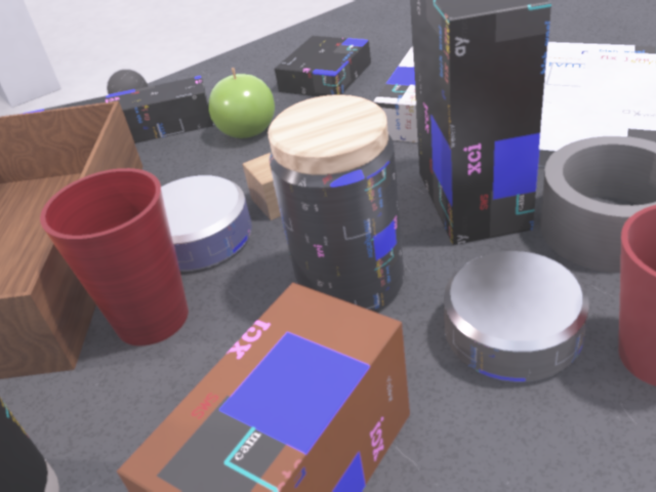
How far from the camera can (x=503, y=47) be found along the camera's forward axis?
15.33 inches

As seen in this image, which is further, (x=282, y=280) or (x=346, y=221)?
(x=282, y=280)

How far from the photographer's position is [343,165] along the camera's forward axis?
1.193 ft

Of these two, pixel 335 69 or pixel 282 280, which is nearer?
pixel 282 280

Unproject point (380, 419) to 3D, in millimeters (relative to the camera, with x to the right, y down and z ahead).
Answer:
(27, 89, 336)

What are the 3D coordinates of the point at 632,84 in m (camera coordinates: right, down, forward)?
(0.282, -0.150, 0.594)

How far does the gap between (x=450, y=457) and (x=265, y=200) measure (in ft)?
0.842

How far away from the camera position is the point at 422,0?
0.428 metres

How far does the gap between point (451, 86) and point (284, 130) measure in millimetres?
108

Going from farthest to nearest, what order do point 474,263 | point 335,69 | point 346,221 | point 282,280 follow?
point 335,69, point 282,280, point 474,263, point 346,221

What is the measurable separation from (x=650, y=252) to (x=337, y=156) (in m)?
0.186

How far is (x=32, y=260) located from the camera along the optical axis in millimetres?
532

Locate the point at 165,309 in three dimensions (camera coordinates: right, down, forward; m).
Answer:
(-0.106, 0.041, 0.433)

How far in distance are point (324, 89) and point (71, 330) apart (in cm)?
36.8

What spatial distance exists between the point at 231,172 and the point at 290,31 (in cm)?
32.7

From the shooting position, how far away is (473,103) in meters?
0.410

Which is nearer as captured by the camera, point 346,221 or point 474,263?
point 346,221

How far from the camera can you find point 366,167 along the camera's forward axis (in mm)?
372

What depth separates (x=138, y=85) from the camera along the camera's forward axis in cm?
70.4

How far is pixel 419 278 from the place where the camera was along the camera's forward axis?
1.510 feet

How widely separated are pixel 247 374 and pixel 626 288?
0.202 meters

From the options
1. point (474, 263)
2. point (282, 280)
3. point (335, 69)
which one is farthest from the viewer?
point (335, 69)

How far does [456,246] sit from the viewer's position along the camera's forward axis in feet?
1.578
